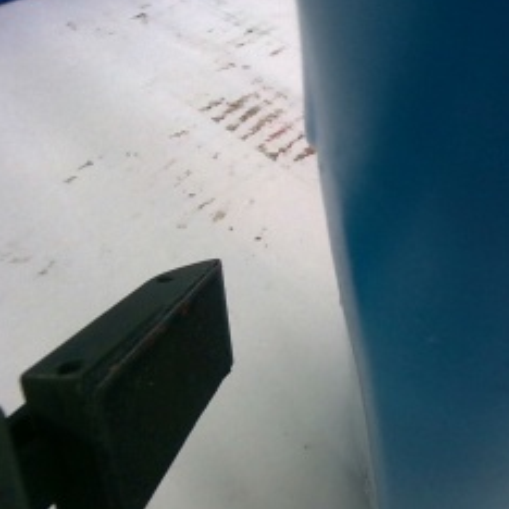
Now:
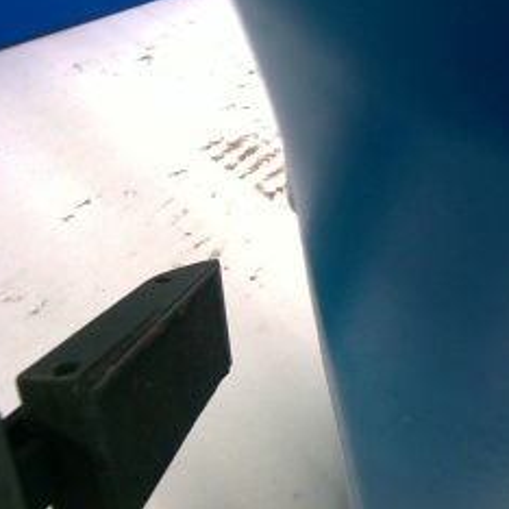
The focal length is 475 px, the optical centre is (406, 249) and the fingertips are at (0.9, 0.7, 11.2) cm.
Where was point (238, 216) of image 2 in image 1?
[241, 177]
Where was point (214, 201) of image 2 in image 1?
[216, 162]
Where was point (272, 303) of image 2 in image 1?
[278, 263]
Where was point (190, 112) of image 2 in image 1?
[189, 71]
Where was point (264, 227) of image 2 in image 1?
[267, 188]
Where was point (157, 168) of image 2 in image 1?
[158, 129]
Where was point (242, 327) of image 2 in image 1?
[247, 287]
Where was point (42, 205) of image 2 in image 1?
[44, 166]
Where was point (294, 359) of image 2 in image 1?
[300, 318]
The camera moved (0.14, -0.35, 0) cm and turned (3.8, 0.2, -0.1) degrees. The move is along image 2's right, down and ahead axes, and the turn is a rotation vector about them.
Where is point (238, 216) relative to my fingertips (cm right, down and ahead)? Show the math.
Match in image 1: (241, 177)
Lens distortion: small
Corrected for the turn = (241, 177) rotated by (-3.8, -0.2, 0.1) degrees = (241, 209)
Shift in y = 209 - 216 = -7 px, too small to triangulate
Estimated depth ≈ 22.3 cm
Right of the camera = (x - centre x) · depth / focal length = (238 - 406) · 22.3 / 475 = -7.9 cm
Down from the camera = (y - centre y) · depth / focal length = (216 - 249) · 22.3 / 475 = -1.5 cm
From the fingertips = (right, down, depth) - fingertips = (-7.9, -1.5, 22.3) - (0.9, 0.7, 11.2) = (-8.8, -2.2, 11.1) cm
Would closing now pinch that exact spot? no
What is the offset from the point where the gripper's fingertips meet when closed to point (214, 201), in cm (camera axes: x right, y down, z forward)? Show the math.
Match in image 1: (216, 162)
Lens distortion: small
Corrected for the turn = (216, 162) rotated by (-3.8, -0.2, 0.1) degrees = (216, 194)
Shift in y = 194 - 201 = -7 px, too small to triangulate
Estimated depth ≈ 22.9 cm
Right of the camera = (x - centre x) · depth / focal length = (214 - 406) · 22.9 / 475 = -9.3 cm
Down from the camera = (y - centre y) · depth / focal length = (201 - 249) · 22.9 / 475 = -2.3 cm
From the fingertips = (right, down, depth) - fingertips = (-9.3, -2.3, 22.9) - (0.9, 0.7, 11.2) = (-10.2, -3.0, 11.7) cm
Would closing now pinch that exact spot? no
